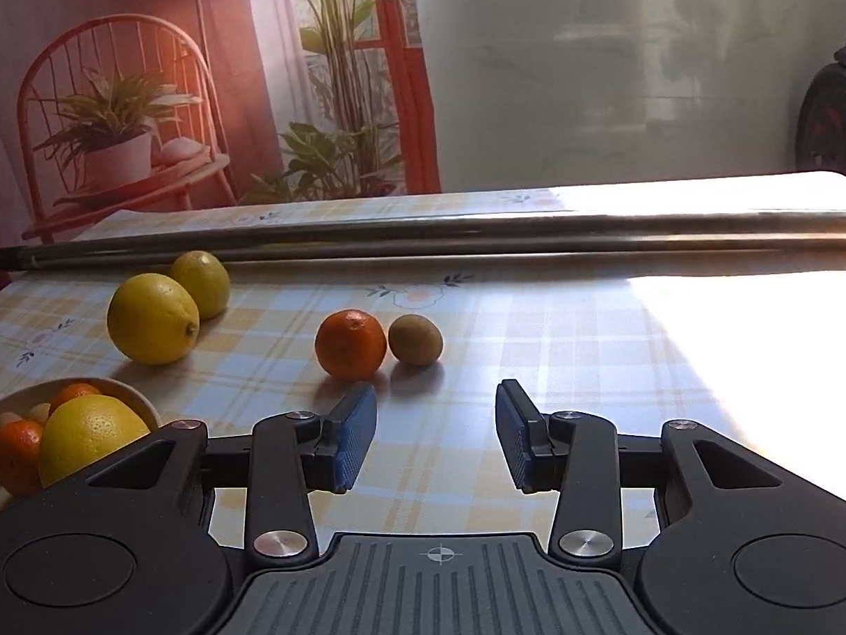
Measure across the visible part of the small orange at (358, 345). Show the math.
Physical size: about 3.6 cm
Endpoints: (314, 345), (387, 345)
Size in the image = 387 - 314 = 73 px
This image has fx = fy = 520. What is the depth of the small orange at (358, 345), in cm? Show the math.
Depth = focal length * physical size / size in the image = 520 * 3.6 / 73 = 25.6 cm
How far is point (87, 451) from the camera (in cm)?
15.7
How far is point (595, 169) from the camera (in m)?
1.39
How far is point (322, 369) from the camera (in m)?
0.26
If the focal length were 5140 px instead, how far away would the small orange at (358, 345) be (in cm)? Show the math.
Depth = focal length * physical size / size in the image = 5140 * 3.6 / 73 = 253.5 cm
